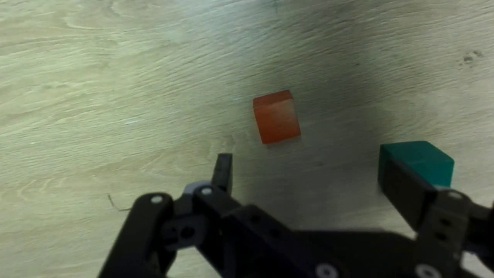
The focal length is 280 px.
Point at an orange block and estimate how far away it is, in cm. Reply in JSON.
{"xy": [276, 119], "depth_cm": 27.4}
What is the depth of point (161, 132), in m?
0.31
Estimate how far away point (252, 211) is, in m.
0.10
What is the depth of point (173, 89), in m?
0.30
